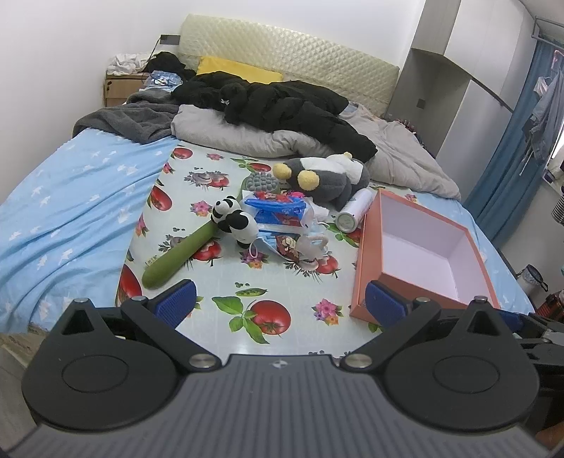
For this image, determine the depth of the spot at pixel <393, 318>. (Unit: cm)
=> Approx. 10.0 centimeters
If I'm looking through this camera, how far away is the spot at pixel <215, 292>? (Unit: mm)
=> Approx. 440 millimeters
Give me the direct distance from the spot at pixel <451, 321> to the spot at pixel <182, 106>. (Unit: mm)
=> Approx. 1190 millimeters
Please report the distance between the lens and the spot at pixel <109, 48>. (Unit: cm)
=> Approx. 128.7 centimeters
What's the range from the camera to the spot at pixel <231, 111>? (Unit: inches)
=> Approx. 34.9 inches
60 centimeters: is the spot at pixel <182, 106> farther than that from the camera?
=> Yes
